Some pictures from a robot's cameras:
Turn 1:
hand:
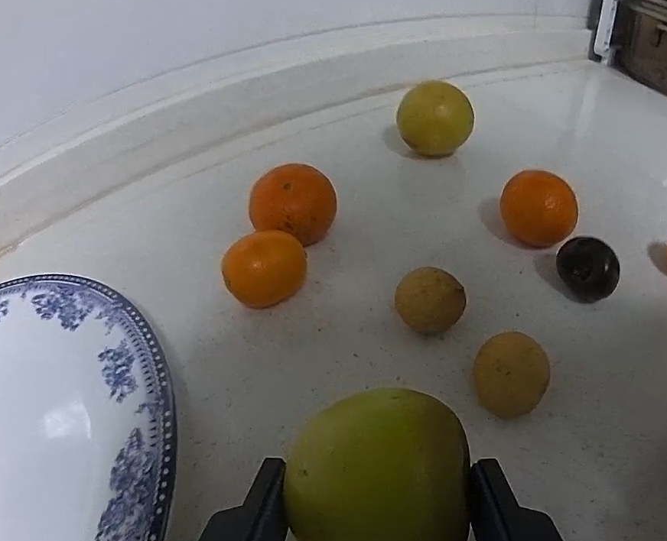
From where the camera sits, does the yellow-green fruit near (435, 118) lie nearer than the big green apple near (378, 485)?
no
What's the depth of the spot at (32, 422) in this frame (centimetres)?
approx. 15.5 cm
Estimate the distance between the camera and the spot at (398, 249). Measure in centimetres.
approx. 22.4 cm
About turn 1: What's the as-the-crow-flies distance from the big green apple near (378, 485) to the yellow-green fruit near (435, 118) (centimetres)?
approx. 23.3 cm
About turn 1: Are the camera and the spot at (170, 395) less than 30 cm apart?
yes
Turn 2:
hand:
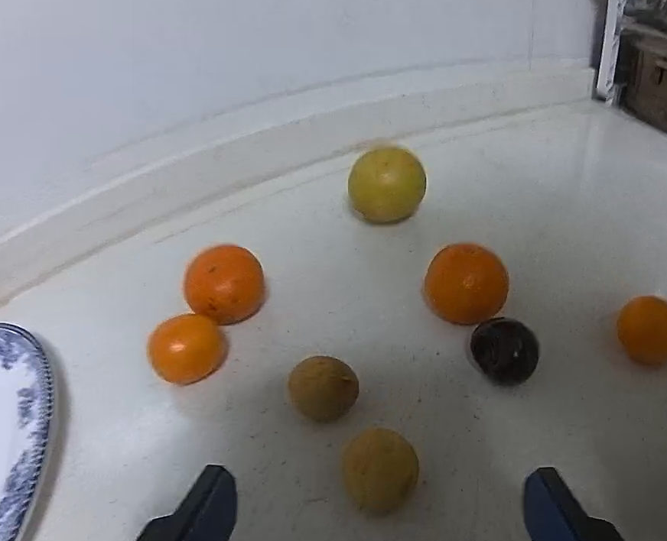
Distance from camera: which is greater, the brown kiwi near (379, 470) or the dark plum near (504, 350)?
the dark plum
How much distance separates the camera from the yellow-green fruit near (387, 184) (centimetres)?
approx. 27.8 cm
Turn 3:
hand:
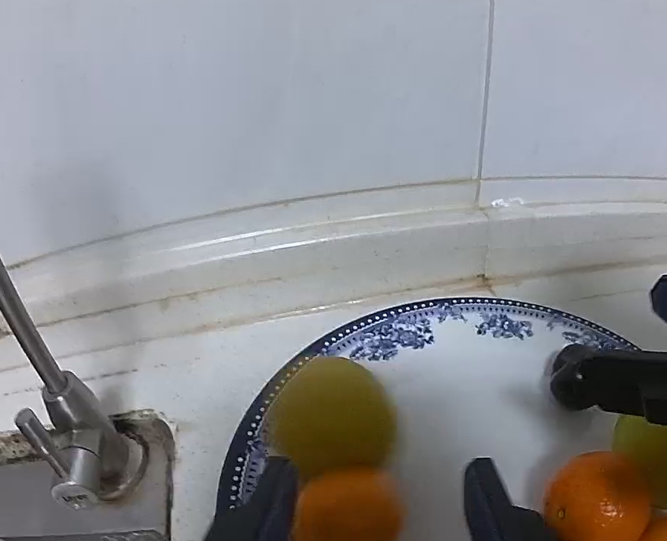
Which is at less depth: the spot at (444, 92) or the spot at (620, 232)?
the spot at (444, 92)
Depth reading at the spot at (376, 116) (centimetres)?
approx. 22.8 cm
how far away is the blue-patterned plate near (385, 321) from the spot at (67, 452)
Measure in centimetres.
approx. 16.2 cm
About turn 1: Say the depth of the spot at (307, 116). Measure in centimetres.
approx. 35.6 cm
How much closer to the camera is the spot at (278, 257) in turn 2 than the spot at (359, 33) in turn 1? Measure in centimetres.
7.7 cm
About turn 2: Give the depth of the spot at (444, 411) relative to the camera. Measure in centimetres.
approx. 18.2 cm
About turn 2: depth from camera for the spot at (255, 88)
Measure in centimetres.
approx. 34.6 cm
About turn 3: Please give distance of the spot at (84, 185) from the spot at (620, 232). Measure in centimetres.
approx. 32.4 cm
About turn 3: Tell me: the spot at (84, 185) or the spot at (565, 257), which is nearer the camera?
the spot at (84, 185)
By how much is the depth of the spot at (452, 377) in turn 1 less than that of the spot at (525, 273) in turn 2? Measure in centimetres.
8.5 cm
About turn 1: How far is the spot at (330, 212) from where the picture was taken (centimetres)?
approx. 22.1 cm
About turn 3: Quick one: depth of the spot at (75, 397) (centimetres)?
approx. 17.2 cm
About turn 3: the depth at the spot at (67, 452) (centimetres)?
approx. 16.1 cm
